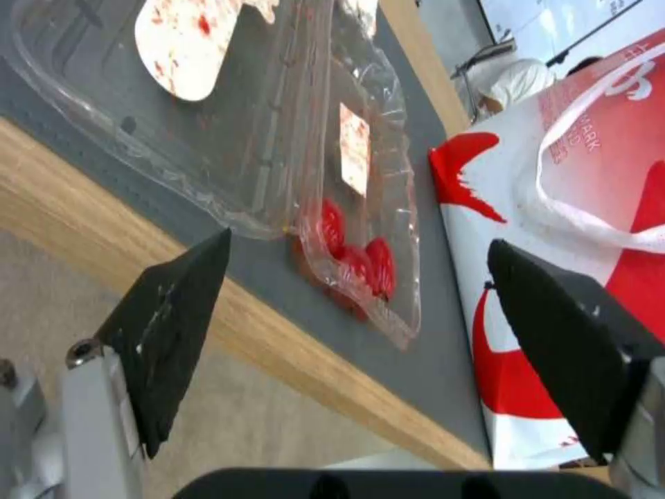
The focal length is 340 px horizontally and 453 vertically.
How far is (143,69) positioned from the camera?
5.40 inches

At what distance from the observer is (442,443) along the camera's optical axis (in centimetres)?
26.1

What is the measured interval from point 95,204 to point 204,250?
0.041 meters

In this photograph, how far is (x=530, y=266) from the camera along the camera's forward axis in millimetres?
102

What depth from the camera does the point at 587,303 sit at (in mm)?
84

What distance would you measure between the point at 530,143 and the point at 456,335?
15.9cm

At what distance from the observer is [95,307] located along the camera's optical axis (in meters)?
0.788

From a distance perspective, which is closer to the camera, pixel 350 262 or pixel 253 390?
pixel 350 262

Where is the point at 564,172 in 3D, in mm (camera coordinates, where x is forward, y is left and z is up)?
(287, -201, 51)

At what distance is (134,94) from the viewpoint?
0.131 metres

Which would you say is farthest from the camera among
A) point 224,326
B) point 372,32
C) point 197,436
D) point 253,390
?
point 253,390

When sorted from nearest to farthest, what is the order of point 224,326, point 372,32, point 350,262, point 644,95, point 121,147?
point 121,147
point 224,326
point 350,262
point 644,95
point 372,32

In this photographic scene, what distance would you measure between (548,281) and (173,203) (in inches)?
5.18

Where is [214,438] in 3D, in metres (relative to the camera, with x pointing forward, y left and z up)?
(0.933, 0.326, -0.391)

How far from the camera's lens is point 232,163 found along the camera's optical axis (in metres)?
0.161

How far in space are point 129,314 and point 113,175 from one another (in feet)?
0.181

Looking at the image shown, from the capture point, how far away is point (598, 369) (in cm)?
7.9

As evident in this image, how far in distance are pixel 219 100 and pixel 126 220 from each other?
0.225 ft

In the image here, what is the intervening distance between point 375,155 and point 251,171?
120mm

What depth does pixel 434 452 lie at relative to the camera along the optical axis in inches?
10.01

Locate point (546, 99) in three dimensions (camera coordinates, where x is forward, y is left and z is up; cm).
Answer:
(33.6, -21.7, 11.5)

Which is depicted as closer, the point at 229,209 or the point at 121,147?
the point at 121,147

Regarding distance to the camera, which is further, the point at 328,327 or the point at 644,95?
the point at 644,95
